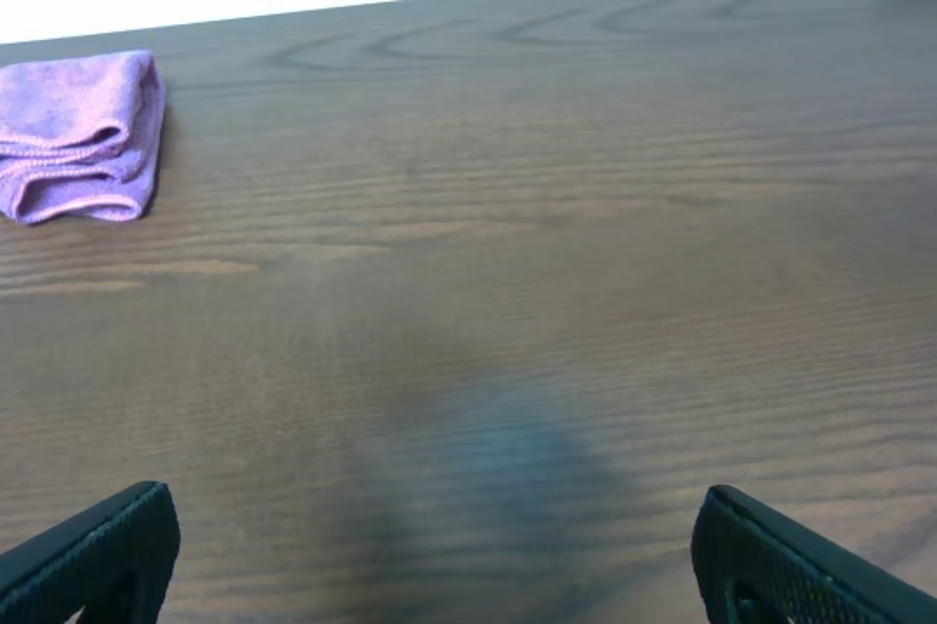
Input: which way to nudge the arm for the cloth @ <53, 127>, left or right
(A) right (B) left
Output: B
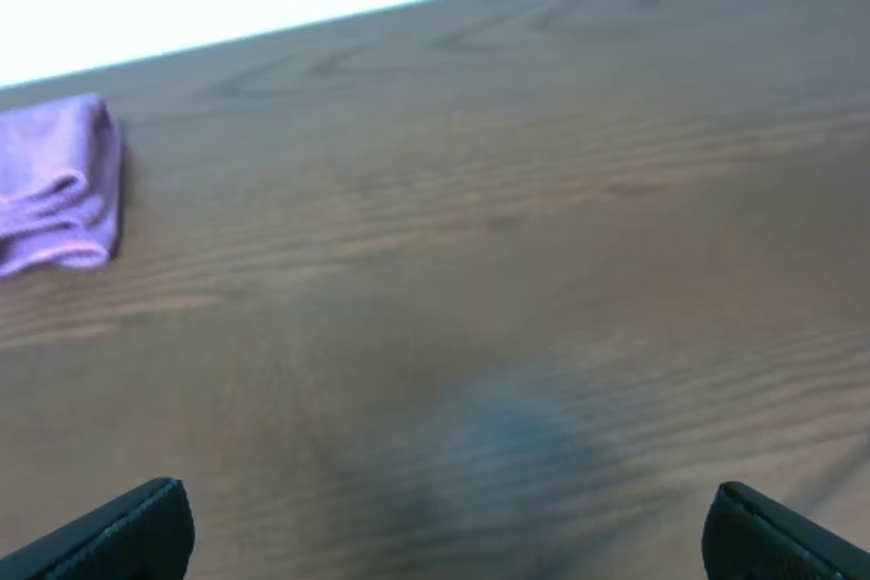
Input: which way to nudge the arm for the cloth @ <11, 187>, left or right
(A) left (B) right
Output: A
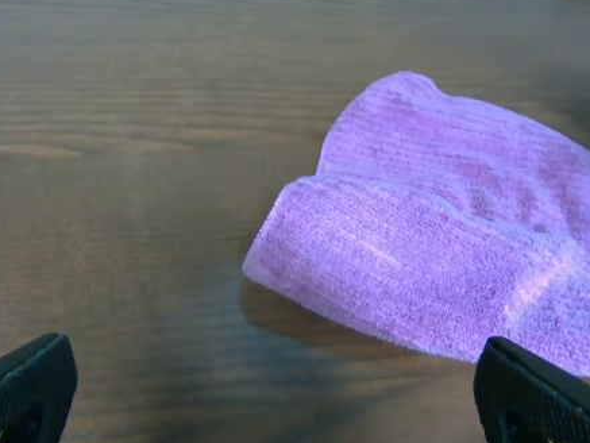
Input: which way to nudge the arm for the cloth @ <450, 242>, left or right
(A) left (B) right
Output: B
